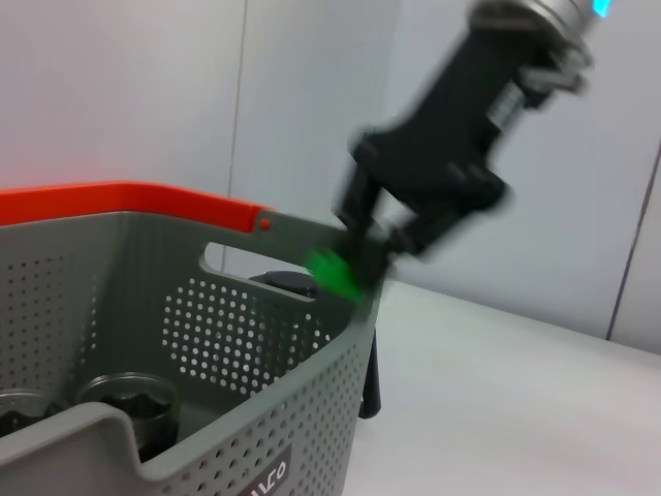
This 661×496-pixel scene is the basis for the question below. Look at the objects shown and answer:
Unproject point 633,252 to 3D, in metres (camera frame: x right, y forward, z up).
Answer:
(0.409, 0.839, 0.000)

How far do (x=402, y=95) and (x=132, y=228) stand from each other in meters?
0.564

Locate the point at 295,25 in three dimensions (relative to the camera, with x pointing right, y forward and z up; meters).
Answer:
(-0.031, 0.703, 0.253)

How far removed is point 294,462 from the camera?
33.5 cm

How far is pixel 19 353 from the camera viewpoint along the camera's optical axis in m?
0.464

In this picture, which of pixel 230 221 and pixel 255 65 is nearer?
pixel 230 221

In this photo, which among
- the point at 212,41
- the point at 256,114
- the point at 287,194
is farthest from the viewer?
the point at 287,194

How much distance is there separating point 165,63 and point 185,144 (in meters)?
0.078

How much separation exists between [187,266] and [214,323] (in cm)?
5.3

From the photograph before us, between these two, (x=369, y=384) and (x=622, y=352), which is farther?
(x=622, y=352)

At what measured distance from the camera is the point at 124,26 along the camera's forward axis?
0.497 metres

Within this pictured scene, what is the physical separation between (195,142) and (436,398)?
34.6 cm

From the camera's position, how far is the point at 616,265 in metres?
0.853

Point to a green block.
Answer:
(334, 272)

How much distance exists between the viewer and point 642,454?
580mm

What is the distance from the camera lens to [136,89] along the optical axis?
1.722 ft

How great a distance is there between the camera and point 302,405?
325 mm

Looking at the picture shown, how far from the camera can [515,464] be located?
1.769 ft
